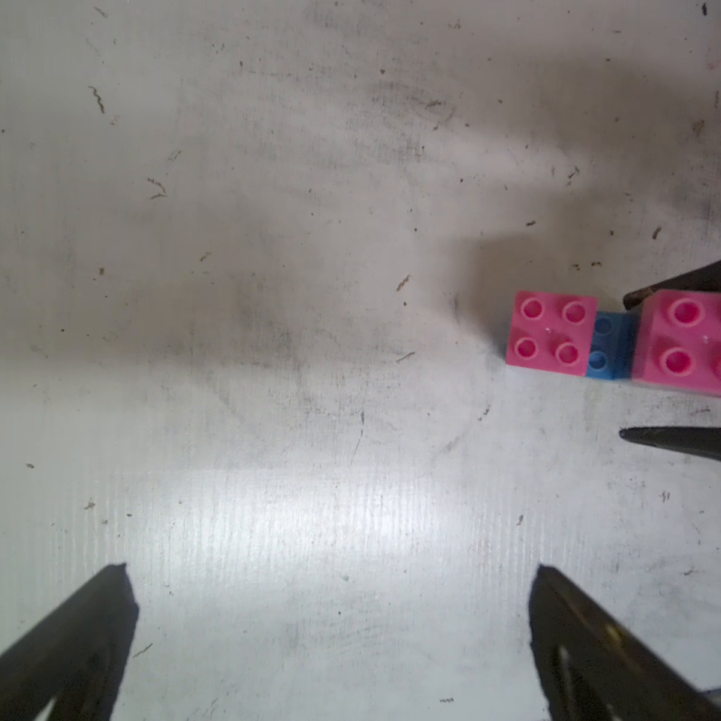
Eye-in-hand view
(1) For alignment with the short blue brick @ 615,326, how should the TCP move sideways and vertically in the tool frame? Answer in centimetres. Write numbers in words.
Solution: Right: fourteen centimetres / up: two centimetres.
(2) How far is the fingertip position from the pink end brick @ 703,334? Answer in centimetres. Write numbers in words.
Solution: Seventeen centimetres.
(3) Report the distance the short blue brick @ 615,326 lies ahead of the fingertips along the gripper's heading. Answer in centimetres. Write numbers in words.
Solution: Eleven centimetres.
